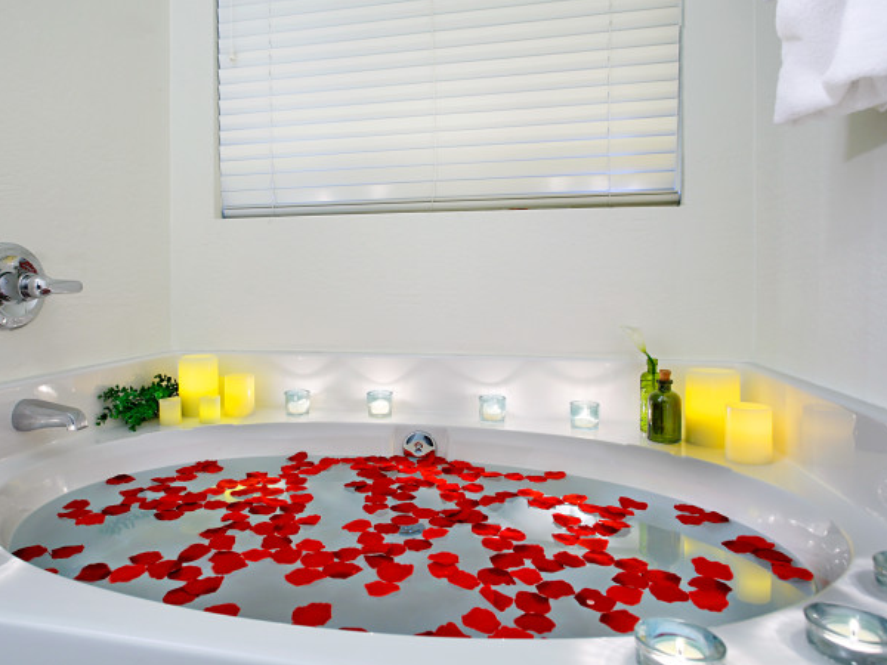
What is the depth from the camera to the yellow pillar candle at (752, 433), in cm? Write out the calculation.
Opposite edges: (749, 401), (749, 465)
Physical span across the view ≈ 13.9 cm
Apparent span = 465 − 401 = 64 px
Focal length ≈ 600 px
Depth = focal length × physical span ÷ apparent span = 600 × 13.9 ÷ 64 = 130.3 cm
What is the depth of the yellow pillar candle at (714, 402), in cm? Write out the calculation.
Opposite edges: (712, 367), (712, 449)
Physical span across the view ≈ 20.0 cm
Apparent span = 449 − 367 = 82 px
Depth = focal length × physical span ÷ apparent span = 600 × 20.0 ÷ 82 = 146.3 cm
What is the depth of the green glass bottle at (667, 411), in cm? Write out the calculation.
Opposite edges: (666, 369), (664, 444)
Physical span across the view ≈ 18.8 cm
Apparent span = √((666 − 664)² + (444 − 369)²) = 75 px
Depth = focal length × physical span ÷ apparent span = 600 × 18.8 ÷ 75 = 150.4 cm
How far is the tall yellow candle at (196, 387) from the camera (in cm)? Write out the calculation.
Opposite edges: (196, 354), (196, 417)
Physical span across the view ≈ 19.7 cm
Apparent span = 417 − 354 = 63 px
Depth = focal length × physical span ÷ apparent span = 600 × 19.7 ÷ 63 = 187.6 cm
